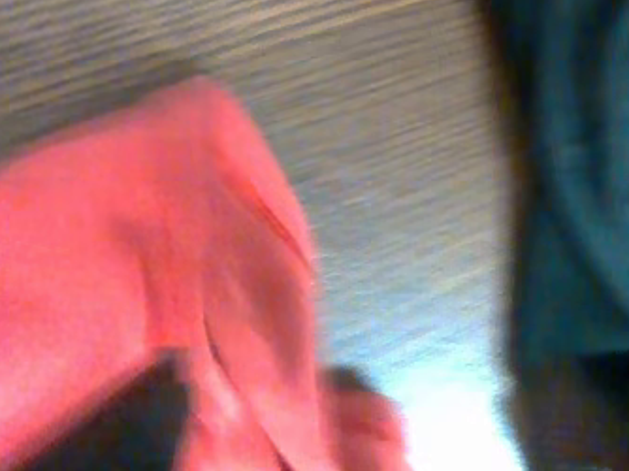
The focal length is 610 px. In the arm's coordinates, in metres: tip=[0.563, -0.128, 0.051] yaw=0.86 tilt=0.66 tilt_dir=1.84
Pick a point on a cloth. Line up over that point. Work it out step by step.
Cloth: pixel (121, 255)
Spot straight below the gripper: (284, 330)
Offset right in the picture ≈ -0.035 m
Offset up in the picture ≈ 0.017 m
Picture right, in the arm's axes = (cos(yaw), sin(yaw)) = (cos(0.86), sin(0.86)) = (0.652, 0.758)
Picture up, in the arm's axes = (-sin(yaw), cos(yaw)) = (-0.758, 0.652)
Move = offset right * picture right + offset up * picture up = -0.035 * (0.652, 0.758) + 0.017 * (-0.758, 0.652) = (-0.036, -0.015) m
New position = tip + move = (0.563, -0.128) + (-0.036, -0.015) = (0.527, -0.143) m
Length of the move = sqrt((-0.036)^2 + (-0.015)^2) = 0.039 m
Lined up already (within 0.02 m)? 0.039 >= 0.02, so no
